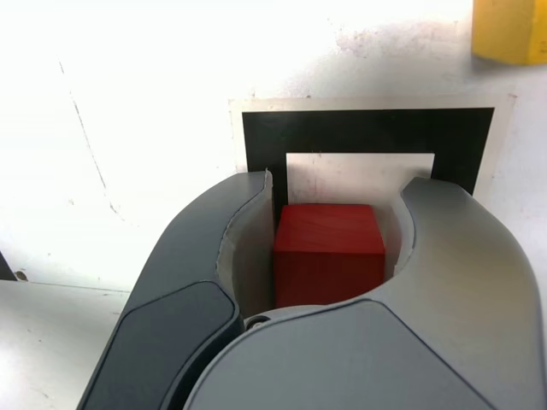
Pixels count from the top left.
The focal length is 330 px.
Input: closer to camera: the yellow cube @ (510, 29) or the red cube @ (326, 251)?
Output: the yellow cube
Input: What distance separates the spot at (515, 160) from the camera?
Output: 0.131 m
Input: Work out how far the yellow cube @ (510, 29) is from the red cube @ (326, 251).
Output: 0.083 m
Input: how far the spot at (526, 133) from the spot at (515, 160)
Output: 0.011 m
Input: As seen in the photo, which lies farther from the camera: the spot at (44, 152) or the spot at (103, 52)?
Output: the spot at (44, 152)
